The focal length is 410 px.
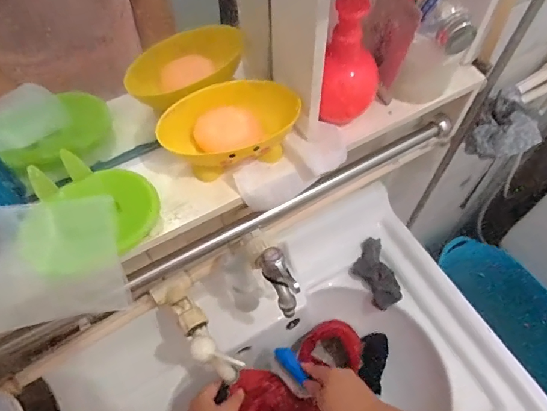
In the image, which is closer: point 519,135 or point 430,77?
point 430,77

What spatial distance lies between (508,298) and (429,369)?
778mm

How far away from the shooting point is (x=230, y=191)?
375 millimetres

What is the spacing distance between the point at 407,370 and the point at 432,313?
0.109 metres

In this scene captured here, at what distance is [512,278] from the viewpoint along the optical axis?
3.972 feet

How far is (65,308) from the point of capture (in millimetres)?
304

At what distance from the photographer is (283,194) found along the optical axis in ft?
1.263

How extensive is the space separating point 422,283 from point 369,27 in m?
0.422

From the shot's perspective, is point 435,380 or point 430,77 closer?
point 430,77

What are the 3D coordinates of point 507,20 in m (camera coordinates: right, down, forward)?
(0.300, -0.234, 0.535)

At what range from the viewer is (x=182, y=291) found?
0.557m

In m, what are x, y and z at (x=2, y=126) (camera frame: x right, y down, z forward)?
(-0.242, -0.069, 0.384)

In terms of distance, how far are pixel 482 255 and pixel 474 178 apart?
28.6 centimetres

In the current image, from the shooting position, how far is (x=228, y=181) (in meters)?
0.382

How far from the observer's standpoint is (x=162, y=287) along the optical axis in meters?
0.554

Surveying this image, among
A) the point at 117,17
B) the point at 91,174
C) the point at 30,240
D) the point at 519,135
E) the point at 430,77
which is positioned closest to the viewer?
the point at 30,240

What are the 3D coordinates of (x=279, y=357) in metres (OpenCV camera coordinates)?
(0.010, 0.239, 0.620)

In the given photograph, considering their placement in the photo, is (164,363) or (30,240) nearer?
(30,240)

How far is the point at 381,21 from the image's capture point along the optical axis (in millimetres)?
405

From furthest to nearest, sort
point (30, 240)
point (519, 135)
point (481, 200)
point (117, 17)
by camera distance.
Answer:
point (481, 200)
point (117, 17)
point (519, 135)
point (30, 240)

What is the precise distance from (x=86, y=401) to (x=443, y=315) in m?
0.553

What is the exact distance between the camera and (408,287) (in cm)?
67.5

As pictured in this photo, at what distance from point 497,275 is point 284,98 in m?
1.152
